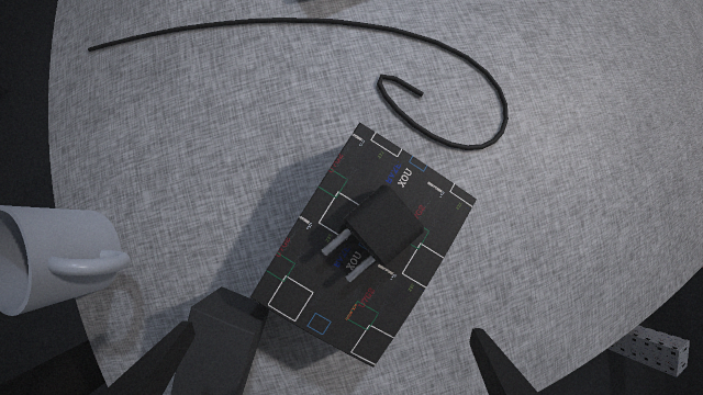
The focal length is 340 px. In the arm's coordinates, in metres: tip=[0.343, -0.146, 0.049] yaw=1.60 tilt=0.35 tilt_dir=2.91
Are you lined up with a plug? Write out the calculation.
Plug: pixel (379, 228)
Going straight down, the gripper lands at: (326, 295)
Error right in the picture ≈ 0.026 m
Error up in the picture ≈ 0.039 m
Picture right, in the arm's axes = (cos(yaw), sin(yaw)) = (cos(1.60), sin(1.60)) = (-0.029, 1.000)
Picture up, in the arm's axes = (-sin(yaw), cos(yaw)) = (-1.000, -0.029)
Move = error right × picture right + error up × picture up = 0.026 × (-0.029, 1.000) + 0.039 × (-1.000, -0.029) = (-0.040, 0.025) m
Goal = tip + move = (0.343, -0.146) + (-0.040, 0.025) = (0.303, -0.121) m
Distance to move = √((-0.040)² + 0.025²) = 0.047 m
Lined up (within 0.02 m)? 0.047 ≥ 0.02, so no
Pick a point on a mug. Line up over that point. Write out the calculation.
Mug: pixel (43, 251)
Going straight down, the gripper lands at: (326, 295)
Error right in the picture ≈ -0.169 m
Error up in the picture ≈ 0.020 m
Picture right, in the arm's axes = (cos(yaw), sin(yaw)) = (cos(1.60), sin(1.60)) = (-0.029, 1.000)
Picture up, in the arm's axes = (-sin(yaw), cos(yaw)) = (-1.000, -0.029)
Move = error right × picture right + error up × picture up = -0.169 × (-0.029, 1.000) + 0.020 × (-1.000, -0.029) = (-0.015, -0.170) m
Goal = tip + move = (0.343, -0.146) + (-0.015, -0.170) = (0.328, -0.316) m
Distance to move = √((-0.015)² + (-0.170)²) = 0.171 m
Lined up before the move (within 0.02 m)? 0.171 ≥ 0.02, so no
